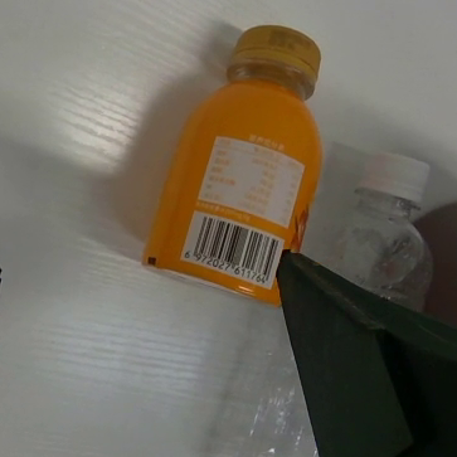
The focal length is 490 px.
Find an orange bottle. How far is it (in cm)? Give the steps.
Pixel: (242, 183)
Edge pixels: (182, 135), (317, 177)
Span in pixels = sqrt((317 - 182)^2 + (177 - 135)^2) = 141 px
Physical span ≈ 5.8 cm
Distance = focal length * physical span / span in pixels = 490 * 5.8 / 141 = 20.2 cm
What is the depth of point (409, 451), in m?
0.074
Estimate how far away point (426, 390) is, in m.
0.070
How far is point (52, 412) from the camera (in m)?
0.250
